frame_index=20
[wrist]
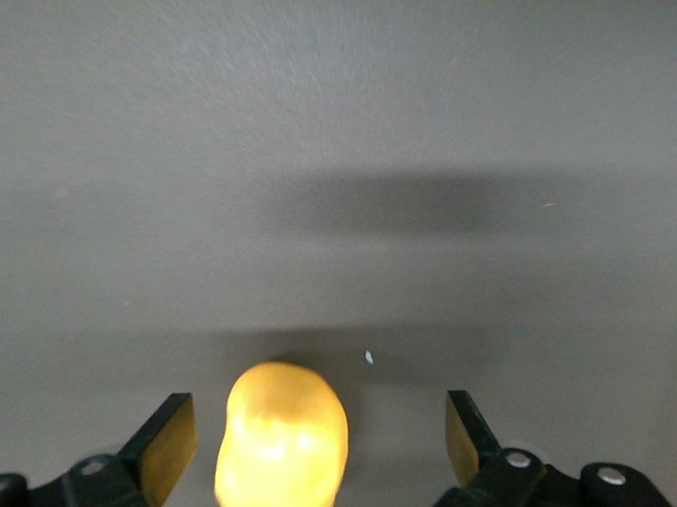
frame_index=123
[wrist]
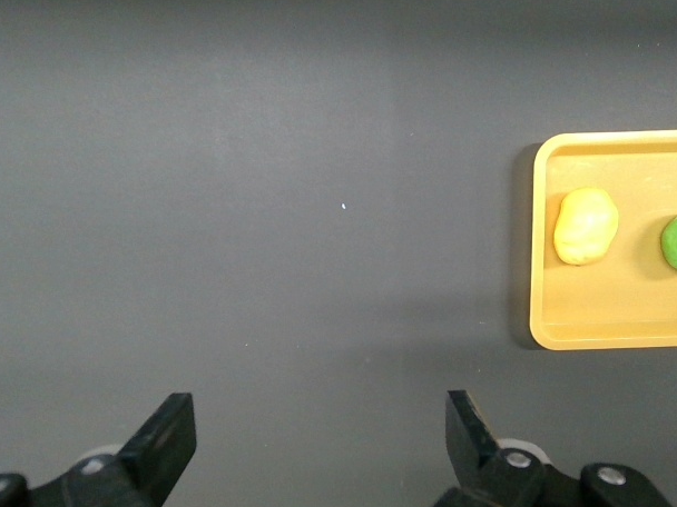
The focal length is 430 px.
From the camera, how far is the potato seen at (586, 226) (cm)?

48.5cm.

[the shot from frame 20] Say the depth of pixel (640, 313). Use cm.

22.2cm.

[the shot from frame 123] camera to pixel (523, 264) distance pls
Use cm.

54.2cm.

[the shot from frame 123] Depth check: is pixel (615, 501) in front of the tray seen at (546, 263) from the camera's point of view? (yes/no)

Yes.

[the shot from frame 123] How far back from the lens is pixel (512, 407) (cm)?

56.8cm.

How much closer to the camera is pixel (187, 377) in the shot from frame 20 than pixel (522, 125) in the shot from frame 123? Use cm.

28.1cm.

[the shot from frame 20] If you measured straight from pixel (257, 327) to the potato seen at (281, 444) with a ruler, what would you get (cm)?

6.5cm.

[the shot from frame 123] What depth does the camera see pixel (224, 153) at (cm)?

53.5cm.

